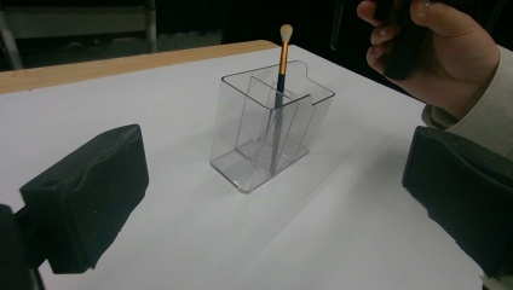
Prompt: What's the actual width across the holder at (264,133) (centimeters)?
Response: 15.7 cm.

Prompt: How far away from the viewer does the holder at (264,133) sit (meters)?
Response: 0.221 m.

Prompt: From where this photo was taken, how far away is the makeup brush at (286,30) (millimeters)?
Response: 279 mm.

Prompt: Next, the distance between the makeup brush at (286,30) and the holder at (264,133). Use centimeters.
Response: 12.9 cm.

